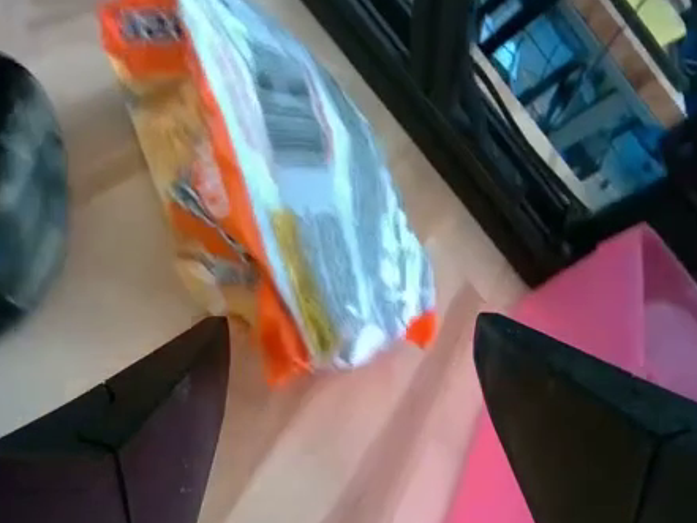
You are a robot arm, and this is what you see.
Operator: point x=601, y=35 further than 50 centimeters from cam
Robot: Yep.
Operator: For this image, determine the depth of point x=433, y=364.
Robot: I'd say 20.6 centimeters.
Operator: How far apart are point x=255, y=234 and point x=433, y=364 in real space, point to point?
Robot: ~12.6 centimeters
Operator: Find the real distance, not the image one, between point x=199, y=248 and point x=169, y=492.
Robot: Best guess: 5.6 centimeters.
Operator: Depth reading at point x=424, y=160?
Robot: I'd estimate 27.2 centimeters.
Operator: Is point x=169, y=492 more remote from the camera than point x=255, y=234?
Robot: Nope.
